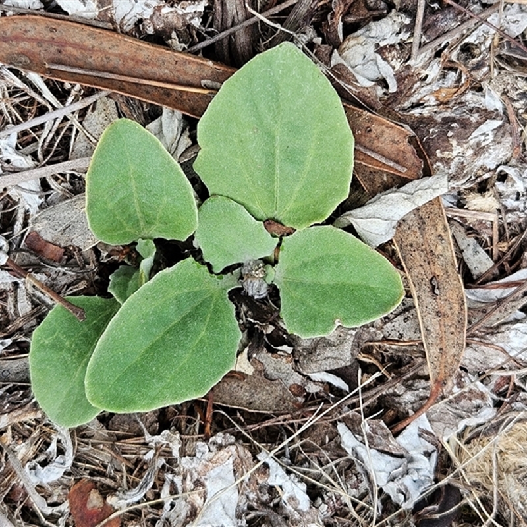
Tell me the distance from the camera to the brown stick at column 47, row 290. 306 mm
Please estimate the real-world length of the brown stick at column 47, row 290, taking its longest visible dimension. 34 mm
